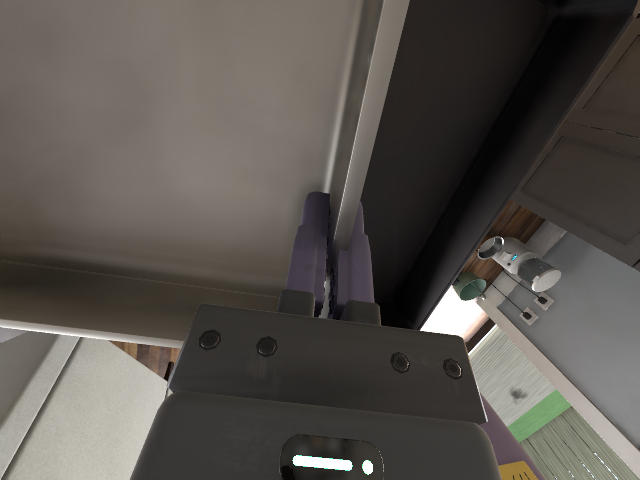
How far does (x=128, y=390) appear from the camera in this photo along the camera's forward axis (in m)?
1.308

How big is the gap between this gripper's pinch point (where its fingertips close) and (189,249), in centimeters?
9.1

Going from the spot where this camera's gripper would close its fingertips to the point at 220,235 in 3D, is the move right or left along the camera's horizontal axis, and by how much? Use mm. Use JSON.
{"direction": "left", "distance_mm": 62}

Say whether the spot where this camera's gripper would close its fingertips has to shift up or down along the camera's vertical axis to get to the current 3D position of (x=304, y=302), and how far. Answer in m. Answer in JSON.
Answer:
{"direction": "down", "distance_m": 0.033}

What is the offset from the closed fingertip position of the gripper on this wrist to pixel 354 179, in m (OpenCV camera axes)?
(0.005, -0.004, -0.043)

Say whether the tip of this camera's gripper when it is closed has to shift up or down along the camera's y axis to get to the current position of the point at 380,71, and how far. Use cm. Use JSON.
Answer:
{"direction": "up", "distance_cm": 2.8}

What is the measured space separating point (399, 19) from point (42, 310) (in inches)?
7.43

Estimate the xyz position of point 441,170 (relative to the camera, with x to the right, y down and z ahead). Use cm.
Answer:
(14.1, -8.1, 32.3)

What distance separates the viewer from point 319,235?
0.105 m

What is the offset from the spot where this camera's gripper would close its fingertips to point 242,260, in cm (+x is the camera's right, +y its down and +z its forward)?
(-5.2, 2.7, 3.6)

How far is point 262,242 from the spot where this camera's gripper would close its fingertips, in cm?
5.1

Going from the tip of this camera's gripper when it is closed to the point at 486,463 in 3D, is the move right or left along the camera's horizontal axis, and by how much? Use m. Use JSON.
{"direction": "right", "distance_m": 0.027}

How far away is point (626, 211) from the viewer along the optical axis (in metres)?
1.018

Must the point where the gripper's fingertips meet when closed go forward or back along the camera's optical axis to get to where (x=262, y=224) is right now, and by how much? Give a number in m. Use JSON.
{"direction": "forward", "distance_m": 0.022}

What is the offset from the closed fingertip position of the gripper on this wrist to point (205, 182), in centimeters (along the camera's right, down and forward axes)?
(-6.3, -1.4, 1.0)

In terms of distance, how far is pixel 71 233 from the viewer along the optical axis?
0.159 metres

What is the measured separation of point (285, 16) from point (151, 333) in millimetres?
148

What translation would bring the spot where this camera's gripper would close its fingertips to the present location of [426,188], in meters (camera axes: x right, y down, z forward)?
(0.122, -0.046, 0.202)

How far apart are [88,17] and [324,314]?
14.8 cm

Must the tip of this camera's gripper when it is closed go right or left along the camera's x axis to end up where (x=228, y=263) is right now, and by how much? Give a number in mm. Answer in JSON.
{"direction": "left", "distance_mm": 61}
